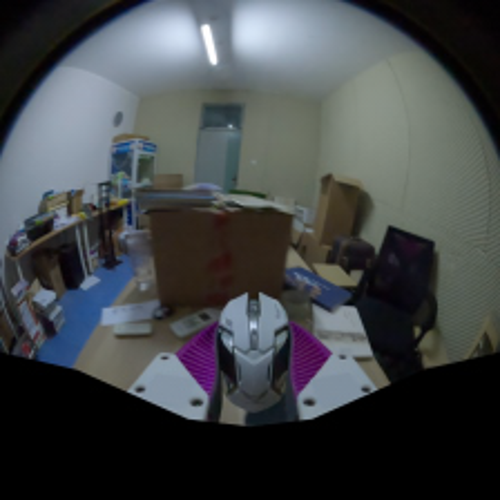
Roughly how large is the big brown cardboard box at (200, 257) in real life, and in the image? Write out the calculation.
Real size: about 38.8 cm
Opposite edges: (155, 257), (284, 257)
Size in the image = 284 - 155 = 129 px
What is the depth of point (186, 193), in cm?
53.4
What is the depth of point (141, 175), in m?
3.035
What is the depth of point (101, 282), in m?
1.763
